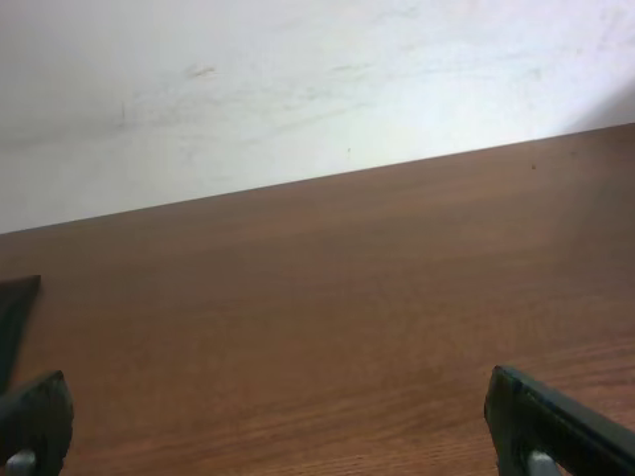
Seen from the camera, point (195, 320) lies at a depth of 38.0 cm.
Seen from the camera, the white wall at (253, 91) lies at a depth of 55.6 cm.
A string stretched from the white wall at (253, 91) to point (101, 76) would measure 19.1 cm.
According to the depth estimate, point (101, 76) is 51.3 cm from the camera.
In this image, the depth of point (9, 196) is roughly 56.1 cm.
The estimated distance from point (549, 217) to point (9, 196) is 67.9 cm.
